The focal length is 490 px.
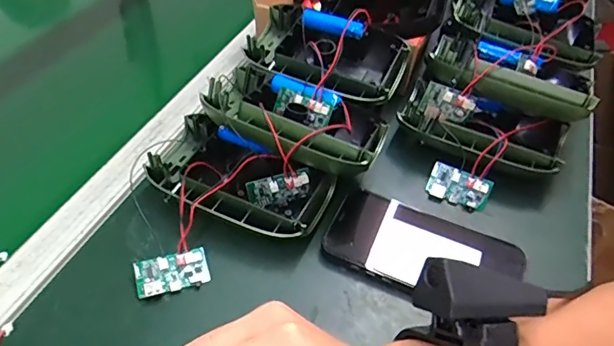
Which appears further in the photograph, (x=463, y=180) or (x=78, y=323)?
(x=463, y=180)

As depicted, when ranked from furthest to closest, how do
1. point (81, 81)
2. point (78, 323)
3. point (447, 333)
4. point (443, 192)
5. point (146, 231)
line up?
point (81, 81)
point (443, 192)
point (146, 231)
point (78, 323)
point (447, 333)

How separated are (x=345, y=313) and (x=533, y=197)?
0.221 m

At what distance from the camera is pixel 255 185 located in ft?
1.368

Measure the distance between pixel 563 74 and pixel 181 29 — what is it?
2.765 feet

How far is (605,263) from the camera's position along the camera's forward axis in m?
0.737

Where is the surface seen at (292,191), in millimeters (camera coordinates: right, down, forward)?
(-13, 16, 426)

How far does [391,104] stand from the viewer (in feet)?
1.832

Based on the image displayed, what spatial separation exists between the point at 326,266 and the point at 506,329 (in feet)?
0.556

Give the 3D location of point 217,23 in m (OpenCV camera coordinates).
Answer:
(-0.203, -0.336, 1.111)

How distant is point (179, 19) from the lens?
1097 mm

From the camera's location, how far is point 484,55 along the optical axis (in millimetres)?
537

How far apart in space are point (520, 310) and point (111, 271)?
30.3cm

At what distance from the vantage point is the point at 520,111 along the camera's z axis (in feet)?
1.578

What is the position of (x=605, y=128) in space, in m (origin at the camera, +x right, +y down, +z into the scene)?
(0.619, -0.093, 1.019)

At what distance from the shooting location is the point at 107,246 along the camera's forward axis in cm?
41.2

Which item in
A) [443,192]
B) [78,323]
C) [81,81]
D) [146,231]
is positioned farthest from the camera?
[81,81]

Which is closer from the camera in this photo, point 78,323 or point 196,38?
point 78,323

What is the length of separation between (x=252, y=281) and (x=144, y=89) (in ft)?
2.899

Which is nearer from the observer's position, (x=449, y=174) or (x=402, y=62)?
(x=449, y=174)

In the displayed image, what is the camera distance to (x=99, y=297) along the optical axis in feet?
1.247

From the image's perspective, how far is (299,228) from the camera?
1.287 ft

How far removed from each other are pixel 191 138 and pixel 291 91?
10.7 cm
